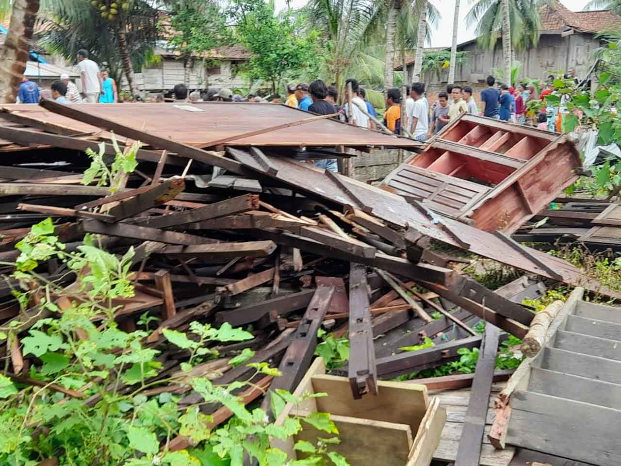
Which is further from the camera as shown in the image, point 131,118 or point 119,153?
point 131,118

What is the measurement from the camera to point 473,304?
4.20 metres

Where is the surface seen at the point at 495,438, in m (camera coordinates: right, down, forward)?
(0.96, 1.07, 3.10)

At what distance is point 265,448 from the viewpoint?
2.65m

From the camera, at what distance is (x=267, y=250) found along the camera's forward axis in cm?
384

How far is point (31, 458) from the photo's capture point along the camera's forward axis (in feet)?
10.1

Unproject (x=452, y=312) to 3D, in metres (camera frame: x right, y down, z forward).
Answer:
(1.24, 0.69, 5.23)

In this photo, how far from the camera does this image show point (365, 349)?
11.8 ft

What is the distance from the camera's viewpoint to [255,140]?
4934 millimetres

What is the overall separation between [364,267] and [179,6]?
676 inches

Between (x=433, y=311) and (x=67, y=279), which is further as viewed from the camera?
(x=433, y=311)

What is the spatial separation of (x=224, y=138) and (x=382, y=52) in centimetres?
3007

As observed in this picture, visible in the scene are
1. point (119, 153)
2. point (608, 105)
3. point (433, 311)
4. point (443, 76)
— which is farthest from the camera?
point (443, 76)

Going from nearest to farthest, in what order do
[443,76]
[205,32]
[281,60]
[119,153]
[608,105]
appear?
[119,153] → [608,105] → [281,60] → [205,32] → [443,76]

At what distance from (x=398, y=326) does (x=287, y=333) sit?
1.05 metres

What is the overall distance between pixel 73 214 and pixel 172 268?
99 cm

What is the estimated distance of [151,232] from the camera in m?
3.69

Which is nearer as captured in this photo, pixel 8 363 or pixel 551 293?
pixel 8 363

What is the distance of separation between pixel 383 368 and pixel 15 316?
2.40m

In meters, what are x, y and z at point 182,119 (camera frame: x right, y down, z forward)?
(-1.20, -1.07, 5.63)

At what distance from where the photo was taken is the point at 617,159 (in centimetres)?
745

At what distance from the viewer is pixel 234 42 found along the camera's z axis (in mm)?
18344

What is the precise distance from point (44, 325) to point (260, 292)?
154 cm
